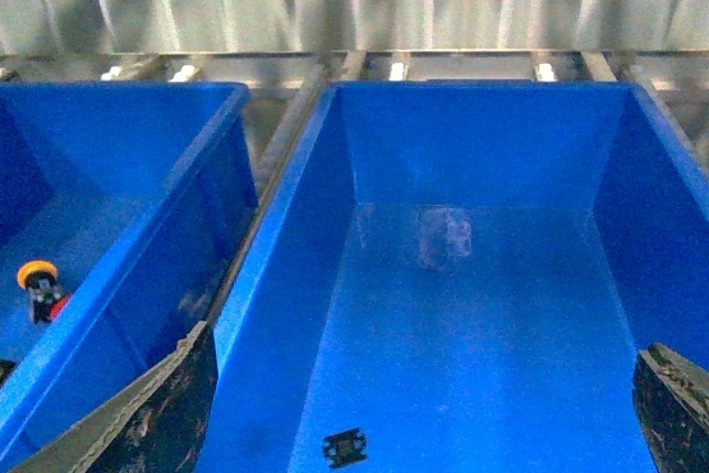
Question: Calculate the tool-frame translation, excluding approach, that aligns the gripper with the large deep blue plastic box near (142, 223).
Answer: Left by 8.2 in, down by 4.9 in.

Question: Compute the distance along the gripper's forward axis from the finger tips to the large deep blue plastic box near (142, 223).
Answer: Approx. 11.6 in.

